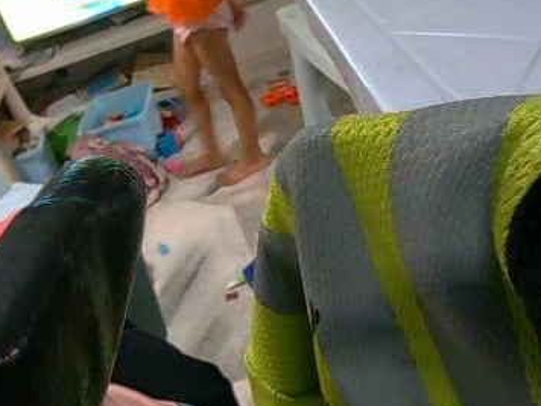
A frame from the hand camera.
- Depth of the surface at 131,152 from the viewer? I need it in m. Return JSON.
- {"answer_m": 1.754}
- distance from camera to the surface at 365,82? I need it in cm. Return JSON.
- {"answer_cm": 37.4}
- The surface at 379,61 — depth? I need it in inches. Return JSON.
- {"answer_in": 15.4}
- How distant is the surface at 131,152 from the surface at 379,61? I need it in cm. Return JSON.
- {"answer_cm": 144.0}
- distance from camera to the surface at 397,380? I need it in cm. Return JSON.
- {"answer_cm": 12.8}
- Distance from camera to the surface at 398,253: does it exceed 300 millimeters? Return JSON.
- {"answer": false}
